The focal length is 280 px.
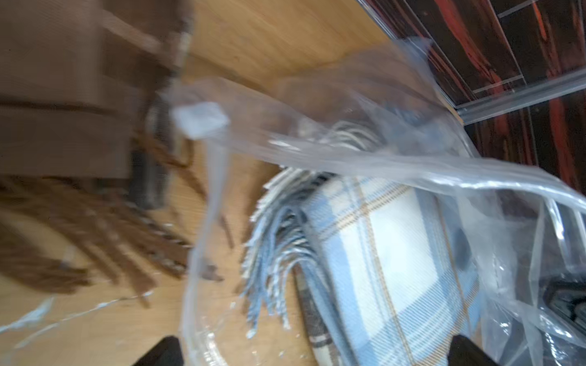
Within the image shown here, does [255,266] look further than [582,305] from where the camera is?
Yes

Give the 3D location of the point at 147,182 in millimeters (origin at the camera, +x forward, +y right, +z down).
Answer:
(198, -102, 0)

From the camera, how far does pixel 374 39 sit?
0.490m

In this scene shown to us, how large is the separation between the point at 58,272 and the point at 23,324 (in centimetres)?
2.7

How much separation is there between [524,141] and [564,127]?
0.253ft

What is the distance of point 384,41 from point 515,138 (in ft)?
1.520

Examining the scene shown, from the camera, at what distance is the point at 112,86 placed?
0.533 feet

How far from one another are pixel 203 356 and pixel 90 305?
87 mm

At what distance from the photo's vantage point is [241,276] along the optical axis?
242 millimetres

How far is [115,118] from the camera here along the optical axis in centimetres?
16.3

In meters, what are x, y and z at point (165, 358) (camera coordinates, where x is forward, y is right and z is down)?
(0.087, -0.040, 0.052)

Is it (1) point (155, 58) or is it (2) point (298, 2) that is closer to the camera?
(1) point (155, 58)

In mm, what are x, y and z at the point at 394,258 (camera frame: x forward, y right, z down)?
(261, 98, 69)

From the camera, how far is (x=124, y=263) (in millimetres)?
187

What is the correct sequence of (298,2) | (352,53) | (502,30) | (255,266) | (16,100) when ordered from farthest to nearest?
(502,30) → (352,53) → (298,2) → (255,266) → (16,100)

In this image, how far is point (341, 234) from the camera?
0.779 ft

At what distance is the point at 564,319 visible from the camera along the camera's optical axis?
18.1cm

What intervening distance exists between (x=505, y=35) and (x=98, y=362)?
776 millimetres

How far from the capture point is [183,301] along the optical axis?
20.7 cm

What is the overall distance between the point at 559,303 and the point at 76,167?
31.3cm

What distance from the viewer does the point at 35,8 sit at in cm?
13.3

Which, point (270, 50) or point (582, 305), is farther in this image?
point (270, 50)

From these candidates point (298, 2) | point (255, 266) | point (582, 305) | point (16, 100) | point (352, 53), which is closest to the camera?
point (16, 100)
